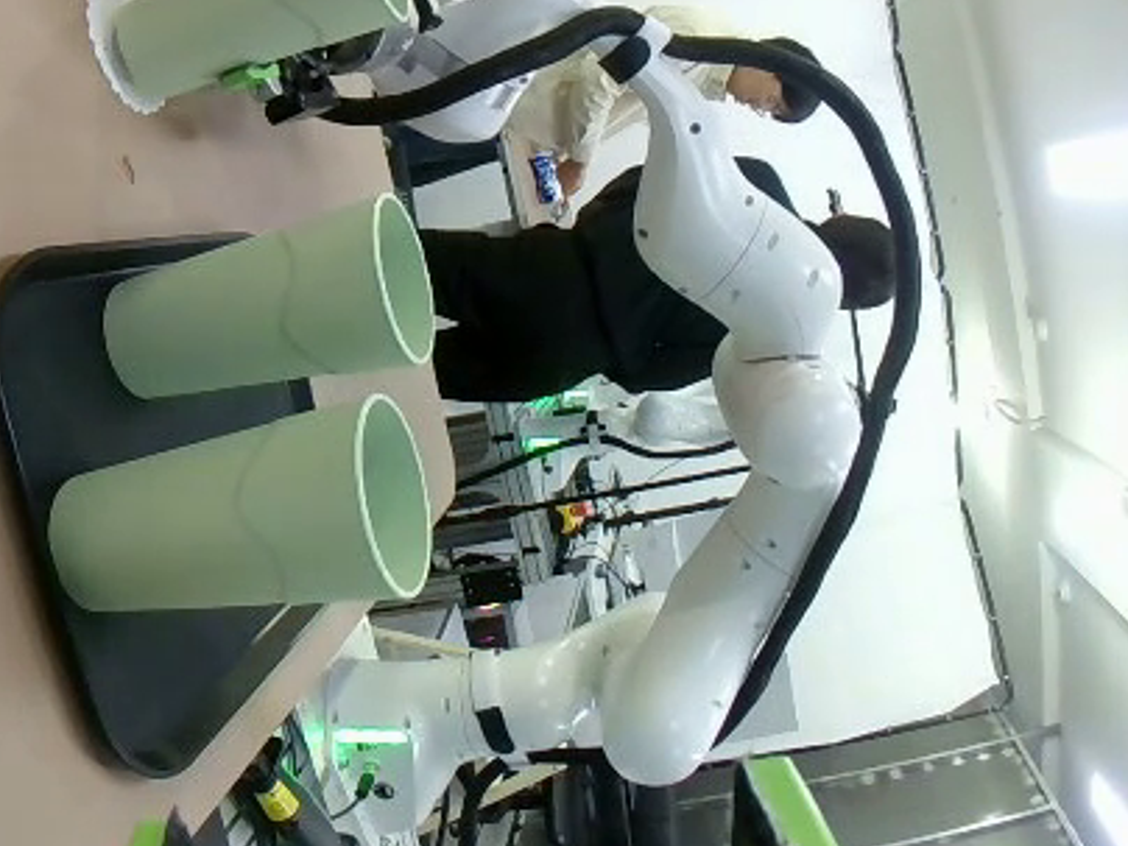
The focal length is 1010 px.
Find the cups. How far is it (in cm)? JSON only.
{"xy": [255, 297], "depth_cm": 46.0}
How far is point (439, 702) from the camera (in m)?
0.921
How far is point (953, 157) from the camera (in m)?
3.589
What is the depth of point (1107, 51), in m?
2.615
